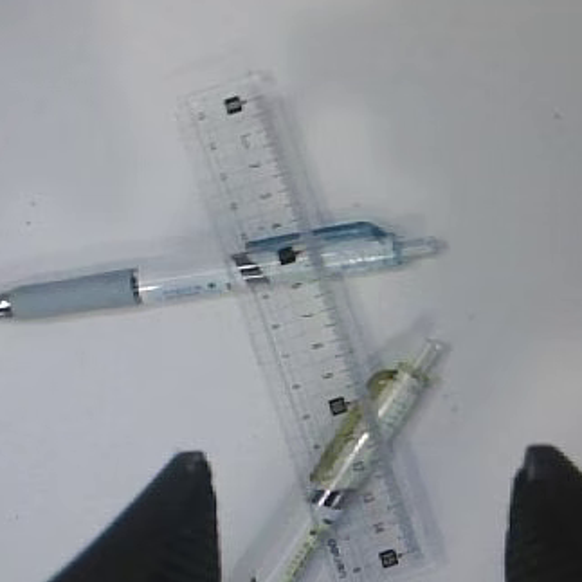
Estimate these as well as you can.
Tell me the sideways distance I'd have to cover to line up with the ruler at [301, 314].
Left by 1.6cm
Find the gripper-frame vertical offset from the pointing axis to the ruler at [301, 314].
Down by 5.4cm
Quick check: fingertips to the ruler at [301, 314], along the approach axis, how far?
16.0cm
